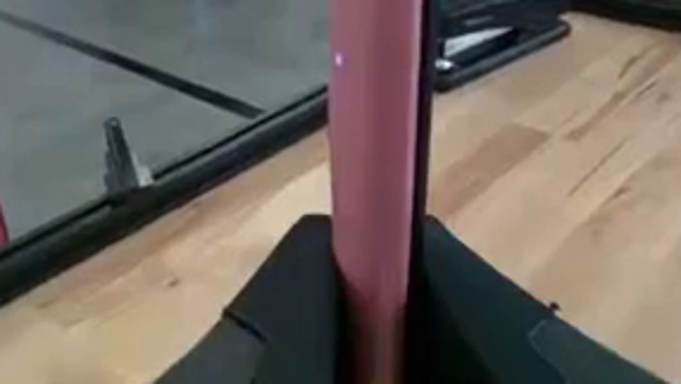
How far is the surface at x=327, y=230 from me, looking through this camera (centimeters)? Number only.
9.8

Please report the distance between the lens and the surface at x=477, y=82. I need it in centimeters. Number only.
57.4

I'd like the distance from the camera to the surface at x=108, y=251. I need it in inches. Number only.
16.5

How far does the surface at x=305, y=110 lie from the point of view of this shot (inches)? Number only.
20.4

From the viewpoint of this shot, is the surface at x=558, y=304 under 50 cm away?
Yes

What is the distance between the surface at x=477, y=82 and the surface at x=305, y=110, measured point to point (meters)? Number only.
0.139

